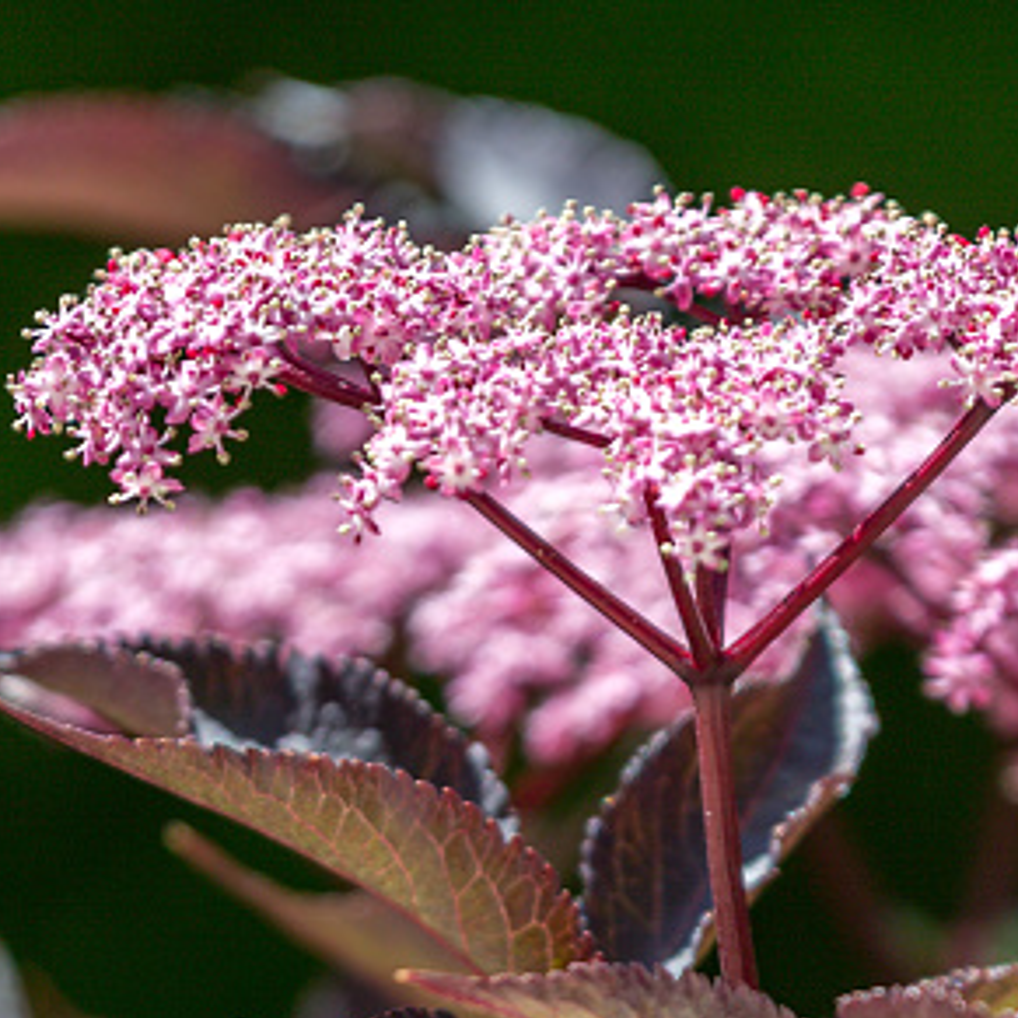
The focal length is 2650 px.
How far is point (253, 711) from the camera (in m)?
0.313
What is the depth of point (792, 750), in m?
0.327
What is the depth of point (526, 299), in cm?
29.5
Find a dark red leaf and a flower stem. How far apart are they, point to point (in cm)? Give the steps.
Dark red leaf: at (771, 806), depth ≈ 32.2 cm
Flower stem: at (722, 834), depth ≈ 28.1 cm
Difference across the image ≈ 0.7 cm
Depth difference = 32.2 - 28.1 = 4.1 cm
Distance = sqrt(difference across the image^2 + depth difference^2) = sqrt(0.7^2 + 4.1^2) = 4.2 cm
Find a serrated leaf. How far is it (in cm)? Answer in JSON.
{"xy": [372, 837], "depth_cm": 28.2}
